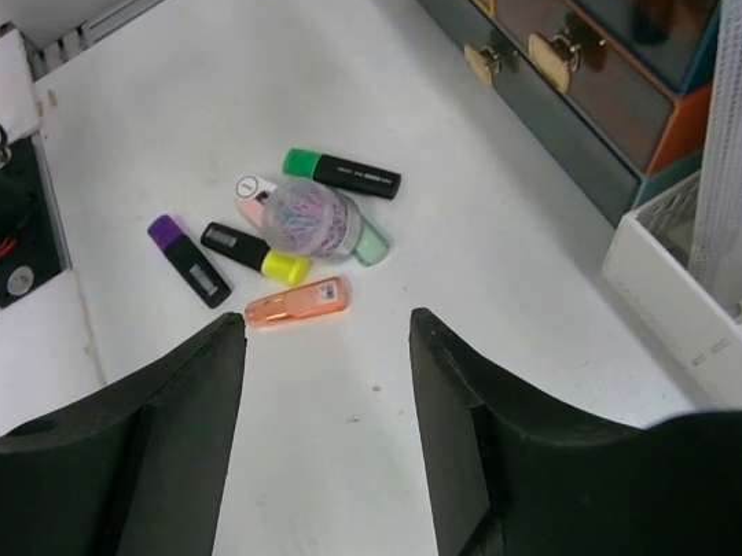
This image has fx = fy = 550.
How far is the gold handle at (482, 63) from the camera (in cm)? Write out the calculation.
True size ~ 2.6 cm
Edges: (482, 47), (482, 81)
Size in the image = 81 - 47 = 34 px
Distance = focal length * true size / size in the image = 550 * 2.6 / 34 = 42.1 cm
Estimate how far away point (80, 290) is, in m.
0.503
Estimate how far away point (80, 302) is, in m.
0.495
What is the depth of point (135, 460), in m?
0.070
